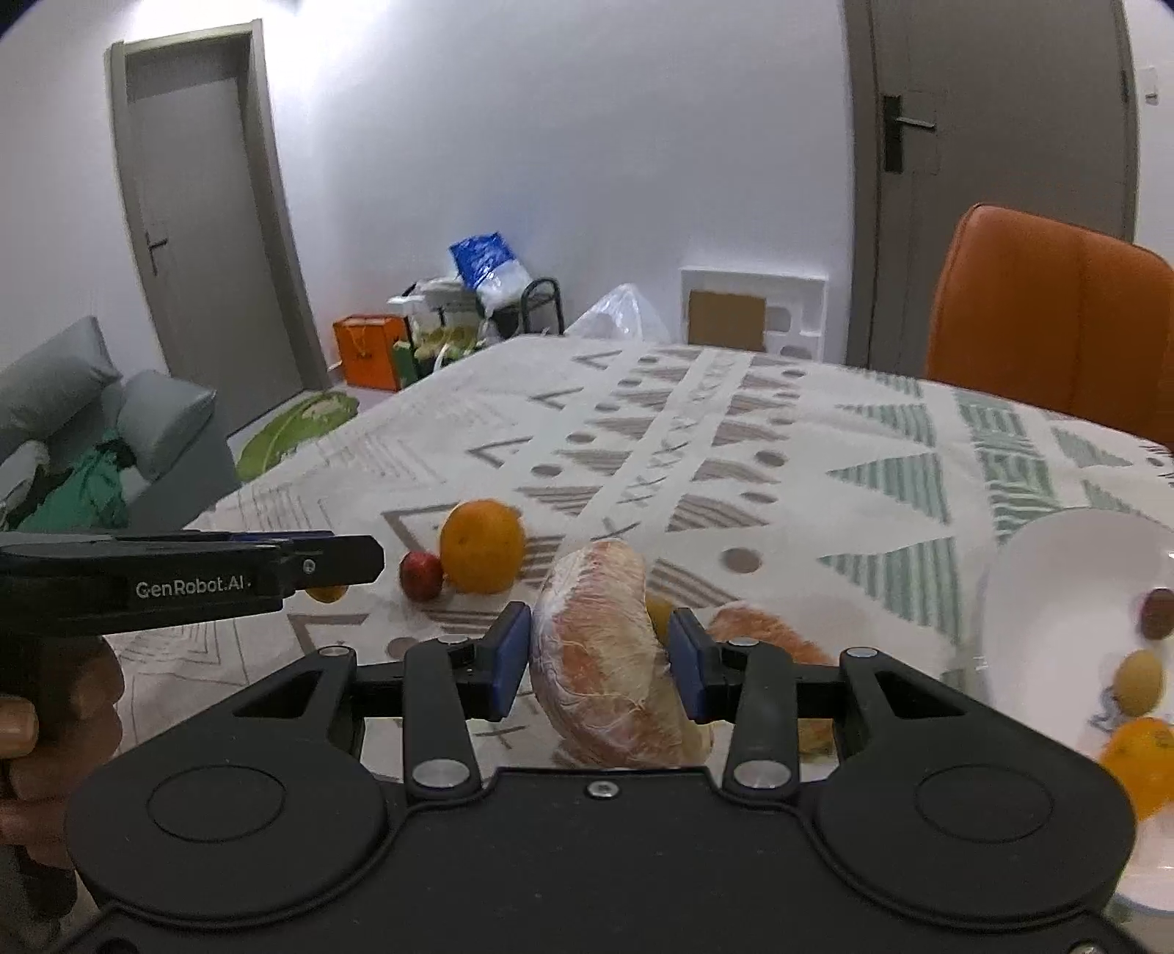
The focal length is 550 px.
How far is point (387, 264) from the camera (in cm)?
219.8
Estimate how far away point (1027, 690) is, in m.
0.158
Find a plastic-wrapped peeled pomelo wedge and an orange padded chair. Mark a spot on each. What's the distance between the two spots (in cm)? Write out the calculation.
Plastic-wrapped peeled pomelo wedge: at (606, 665), depth ≈ 11.2 cm
Orange padded chair: at (1057, 323), depth ≈ 48.4 cm
Offset in the image plane ≈ 61.5 cm
Depth offset = 48.4 - 11.2 = 37.2 cm
Straight-line distance = √(offset in the image plane² + depth offset²) = √(61.5² + 37.2²) = 71.9 cm
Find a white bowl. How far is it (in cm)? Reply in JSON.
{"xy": [1043, 580], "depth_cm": 18.2}
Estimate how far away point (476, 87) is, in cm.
156.7
